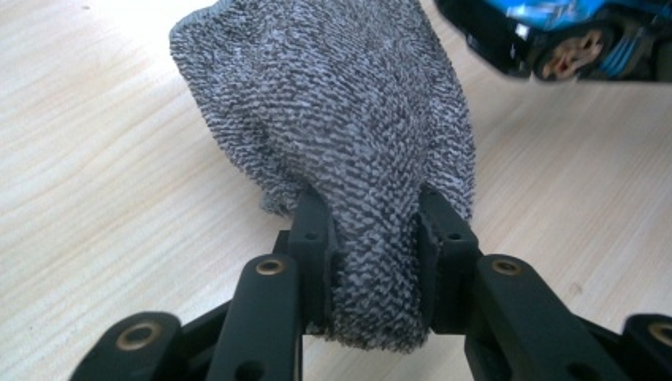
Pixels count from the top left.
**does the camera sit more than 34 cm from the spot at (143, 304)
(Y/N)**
N

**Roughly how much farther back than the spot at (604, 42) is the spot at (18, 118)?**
Roughly 8.3 cm.

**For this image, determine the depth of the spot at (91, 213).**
Looks like 16.5 cm.

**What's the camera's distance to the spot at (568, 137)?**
Looks like 19.9 cm.

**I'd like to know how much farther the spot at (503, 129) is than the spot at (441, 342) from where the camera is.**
4.9 cm, approximately.

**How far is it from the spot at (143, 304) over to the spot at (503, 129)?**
My estimate is 20.6 cm.

